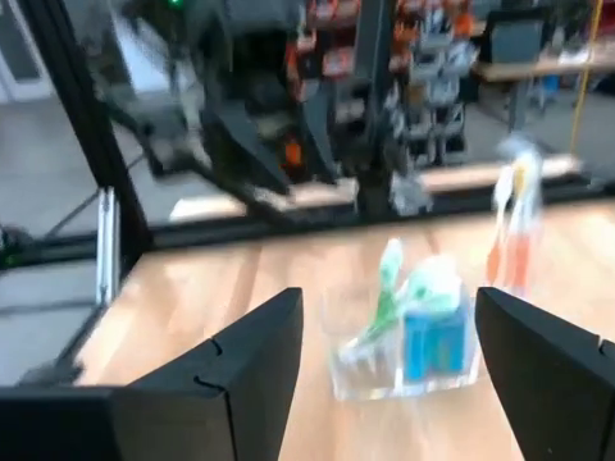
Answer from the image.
- TCP correction for the cup at [411, 336]: Right by 39 mm and down by 139 mm.
- forward reach from the fingertips to the cup at [411, 336]: 186 mm.
